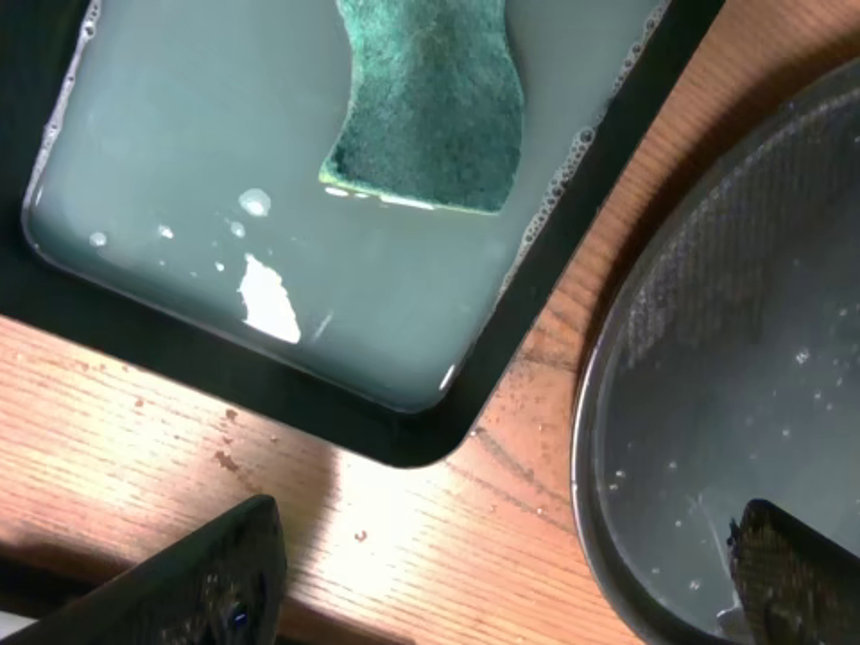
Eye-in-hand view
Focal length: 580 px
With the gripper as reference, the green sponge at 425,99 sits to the left.
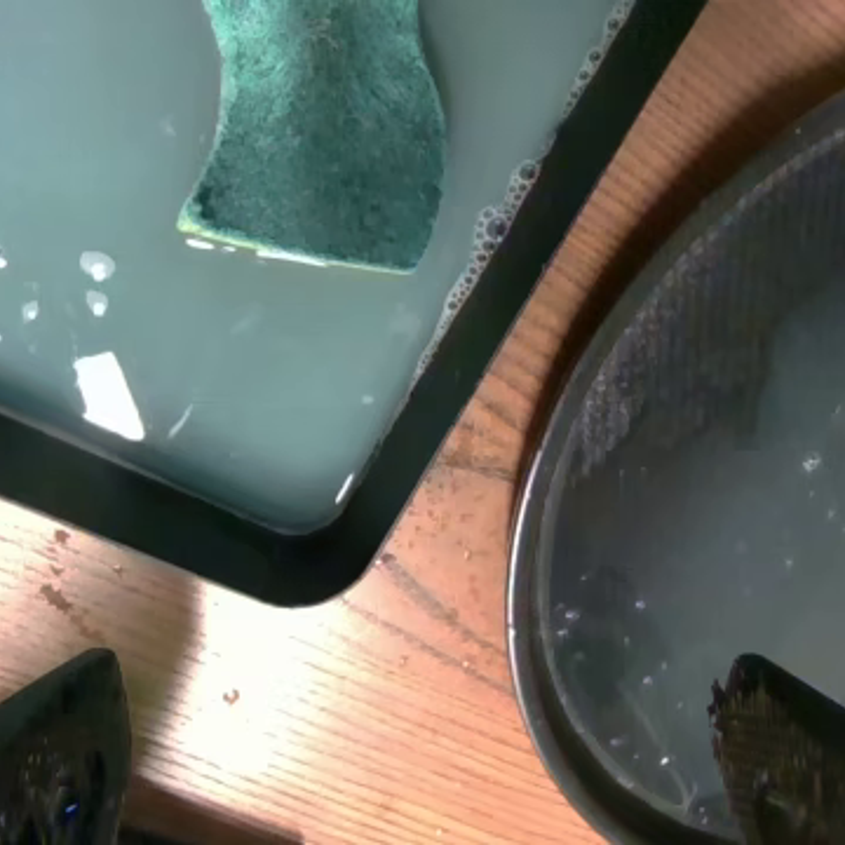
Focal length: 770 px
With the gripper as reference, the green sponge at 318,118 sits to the left.
